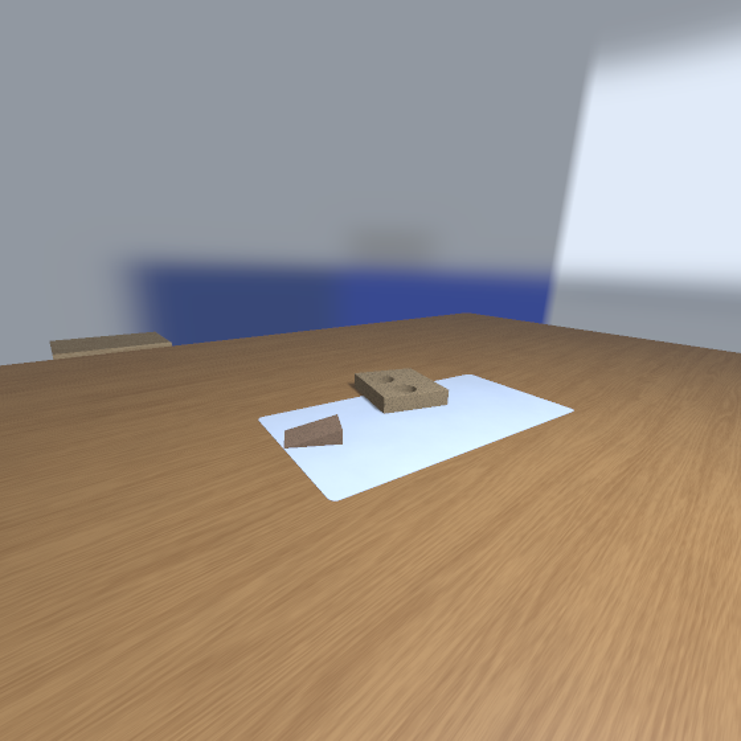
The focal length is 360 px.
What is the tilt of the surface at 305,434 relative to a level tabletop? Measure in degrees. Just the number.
15
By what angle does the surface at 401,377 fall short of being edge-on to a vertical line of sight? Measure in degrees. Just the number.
90
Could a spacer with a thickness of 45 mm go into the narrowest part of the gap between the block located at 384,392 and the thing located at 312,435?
Yes
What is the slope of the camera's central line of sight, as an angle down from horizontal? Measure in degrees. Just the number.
17
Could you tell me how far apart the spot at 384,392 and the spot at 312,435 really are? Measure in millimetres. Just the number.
146
